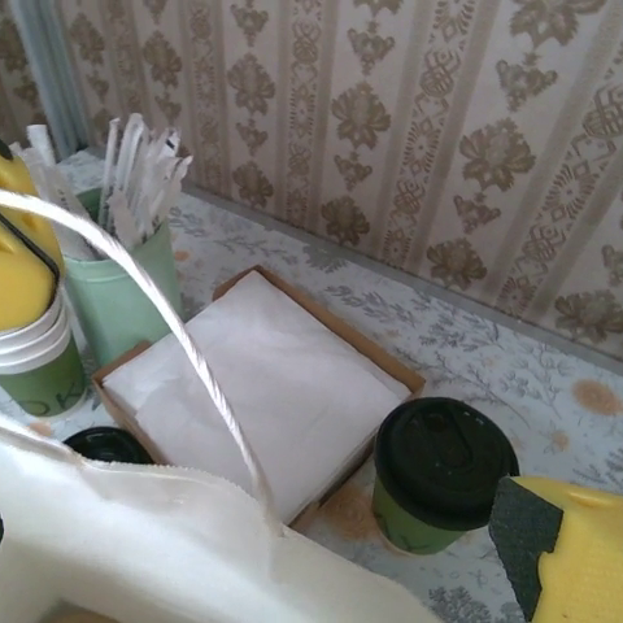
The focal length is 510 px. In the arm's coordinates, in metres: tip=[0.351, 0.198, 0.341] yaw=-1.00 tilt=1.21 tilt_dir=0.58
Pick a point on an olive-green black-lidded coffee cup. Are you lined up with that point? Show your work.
Olive-green black-lidded coffee cup: at (443, 474)
Going straight down, the gripper lands: below the image
Offset right in the image ≈ 0.117 m
Offset up in the image ≈ 0.101 m
Image right, in the arm's axes = (cos(yaw), sin(yaw)) = (cos(-1.00), sin(-1.00)) = (0.540, -0.841)
Image up, in the arm's axes = (-sin(yaw), cos(yaw)) = (0.841, 0.540)
Move = offset right · image right + offset up · image up = 0.117 · (0.540, -0.841) + 0.101 · (0.841, 0.540) = (0.148, -0.044) m
Goal = tip + move = (0.351, 0.198) + (0.148, -0.044) = (0.499, 0.154) m
Distance to move = √(0.148² + (-0.044)²) = 0.154 m
Lined up (within 0.02 m)? 0.154 ≥ 0.02, so no
